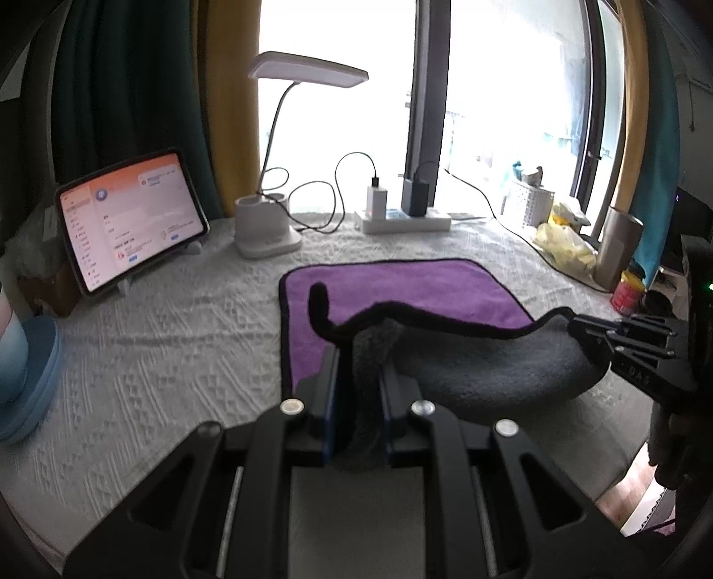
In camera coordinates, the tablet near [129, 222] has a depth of 298 millimeters.
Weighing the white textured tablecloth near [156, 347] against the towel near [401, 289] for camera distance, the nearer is the white textured tablecloth.
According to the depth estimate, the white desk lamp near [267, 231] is 420 millimeters from the camera.
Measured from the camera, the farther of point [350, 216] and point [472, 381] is point [350, 216].
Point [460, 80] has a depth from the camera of 523 millimeters.
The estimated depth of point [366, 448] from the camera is 114 millimeters.
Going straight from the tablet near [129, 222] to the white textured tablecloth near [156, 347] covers 220 millimeters.
